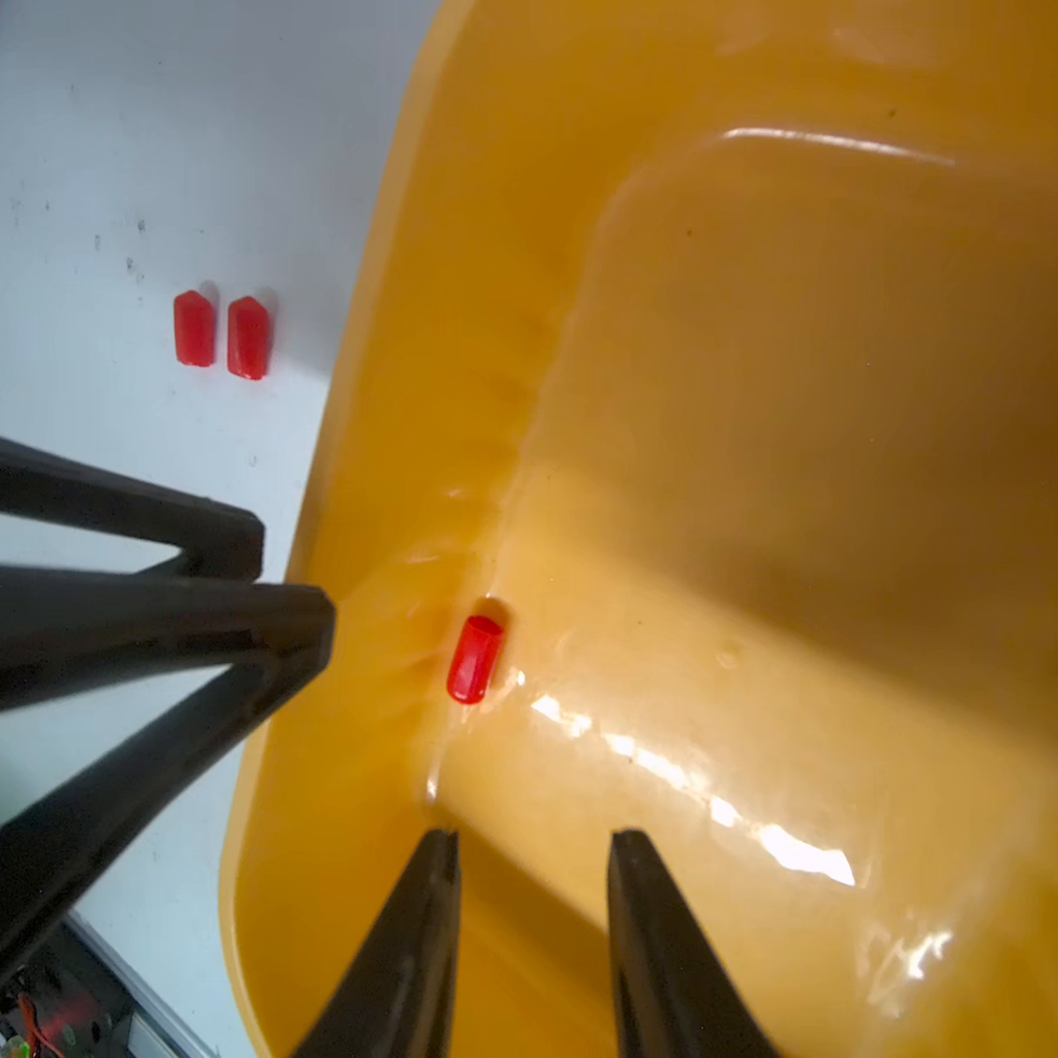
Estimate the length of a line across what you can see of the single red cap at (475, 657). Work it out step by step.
True span ≈ 2.5 cm
Edge pixels: (461, 704), (489, 617)
Apparent span = √((489 − 461)² + (704 − 617)²) = 91 px
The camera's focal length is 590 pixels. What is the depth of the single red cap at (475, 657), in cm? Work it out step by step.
Depth = focal length × true span / apparent span = 590 × 2.5 / 91 = 16.2 cm
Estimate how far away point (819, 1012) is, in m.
0.142
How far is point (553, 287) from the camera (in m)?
0.143
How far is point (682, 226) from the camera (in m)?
0.135
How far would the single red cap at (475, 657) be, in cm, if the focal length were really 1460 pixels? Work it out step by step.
Depth = focal length × true span / apparent span = 1460 × 2.5 / 91 = 40.1 cm
